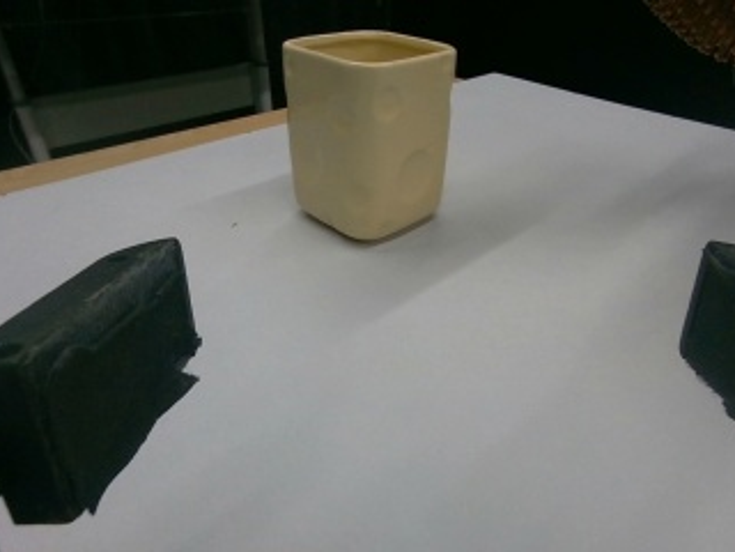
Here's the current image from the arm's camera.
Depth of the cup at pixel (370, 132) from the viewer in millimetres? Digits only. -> 270
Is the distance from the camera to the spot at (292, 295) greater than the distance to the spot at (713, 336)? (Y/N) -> Y.
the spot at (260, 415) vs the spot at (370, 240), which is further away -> spot at (370, 240)
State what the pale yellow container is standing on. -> A white, paper-like surface.
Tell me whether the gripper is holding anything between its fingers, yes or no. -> No, nothing is held.
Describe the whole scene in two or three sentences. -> A pale yellow, square-sided container with rounded corners and round dimples stands on a white surface. Two dark gripper fingers reach in from the left and right edges of the view. The background is mostly dark, with a strip of light brown edge visible at the left and a brown textured object in the top right corner.
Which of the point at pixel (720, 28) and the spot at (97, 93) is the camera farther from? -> spot at (97, 93)
